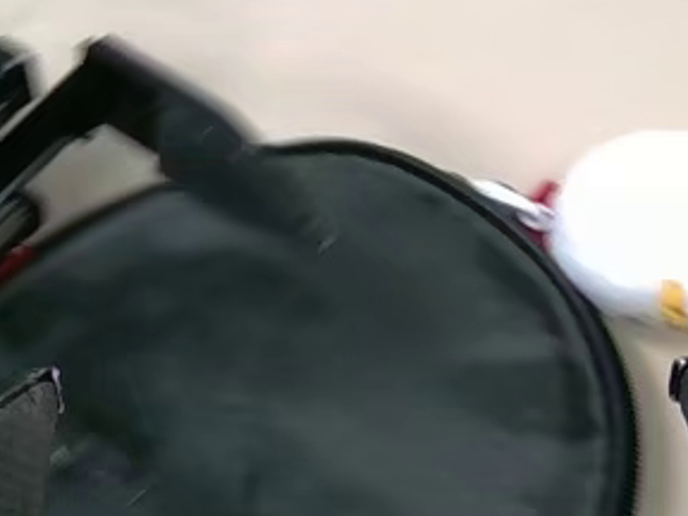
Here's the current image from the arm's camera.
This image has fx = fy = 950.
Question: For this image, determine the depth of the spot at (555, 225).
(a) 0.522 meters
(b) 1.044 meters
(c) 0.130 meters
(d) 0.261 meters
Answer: (d)

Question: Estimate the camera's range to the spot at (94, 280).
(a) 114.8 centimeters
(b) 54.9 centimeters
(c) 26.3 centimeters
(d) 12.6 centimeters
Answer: (c)

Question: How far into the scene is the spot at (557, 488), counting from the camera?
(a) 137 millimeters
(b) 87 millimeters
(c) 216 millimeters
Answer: (c)

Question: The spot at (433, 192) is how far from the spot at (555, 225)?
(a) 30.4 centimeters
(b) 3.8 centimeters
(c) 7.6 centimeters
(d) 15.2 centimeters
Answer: (b)

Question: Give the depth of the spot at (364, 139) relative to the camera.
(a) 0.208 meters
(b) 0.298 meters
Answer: (b)

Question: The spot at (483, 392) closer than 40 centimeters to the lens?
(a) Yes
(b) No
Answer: (a)

